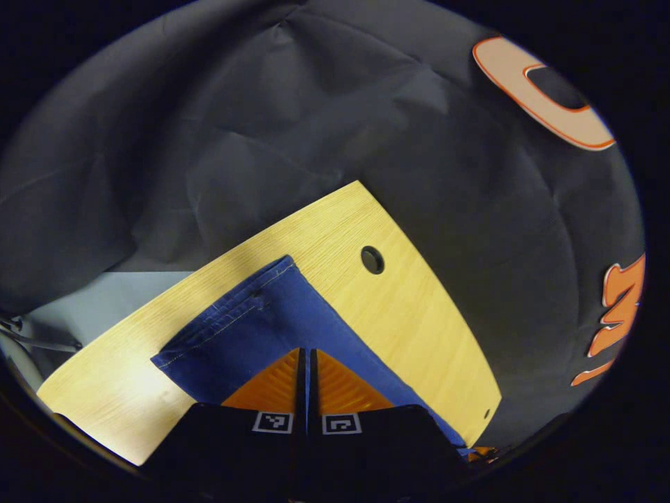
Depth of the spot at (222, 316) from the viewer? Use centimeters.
It's roughly 21.8 centimetres from the lens.

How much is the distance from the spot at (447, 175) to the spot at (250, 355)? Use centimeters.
It comes to 46.2 centimetres.

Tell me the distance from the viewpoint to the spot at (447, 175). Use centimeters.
It's about 37.1 centimetres away.

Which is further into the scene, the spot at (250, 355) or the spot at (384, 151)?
The spot at (384, 151), I'd say.

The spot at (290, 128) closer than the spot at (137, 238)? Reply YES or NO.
YES.

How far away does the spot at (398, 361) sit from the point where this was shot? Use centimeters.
The camera is 34.4 centimetres from the spot at (398, 361).

